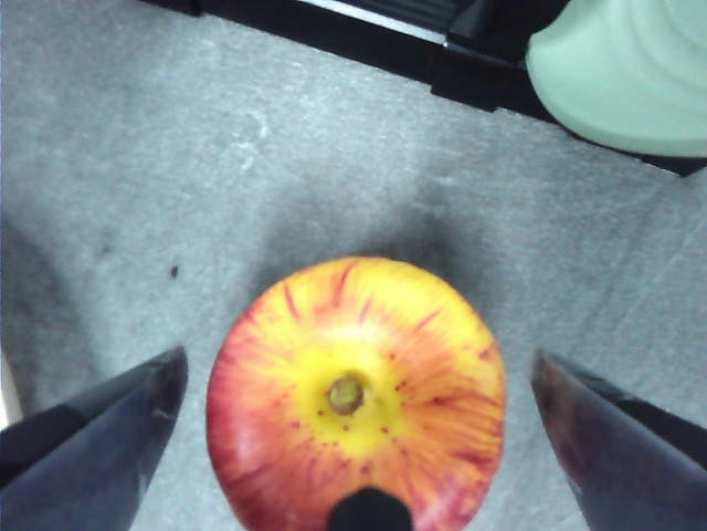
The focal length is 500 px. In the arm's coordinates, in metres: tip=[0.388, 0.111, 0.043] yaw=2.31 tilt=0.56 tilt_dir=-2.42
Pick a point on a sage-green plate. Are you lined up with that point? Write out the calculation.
Sage-green plate: at (624, 72)
Spot straight below the gripper: (361, 360)
Gap right in the picture ≈ 0.062 m
Gap up in the picture ≈ 0.069 m
Picture right, in the arm's axes = (cos(yaw), sin(yaw)) = (cos(2.31), sin(2.31)) = (-0.674, 0.739)
Picture up, in the arm's axes = (-sin(yaw), cos(yaw)) = (-0.739, -0.674)
Move = gap right · picture right + gap up · picture up = 0.062 · (-0.674, 0.739) + 0.069 · (-0.739, -0.674) = (-0.093, -0.001) m
New position = tip + move = (0.388, 0.111) + (-0.093, -0.001) = (0.295, 0.110) m
Length of the move = √((-0.093)² + (-0.001)²) = 0.093 m
Lined up (within 0.02 m)? 0.093 ≥ 0.02, so no
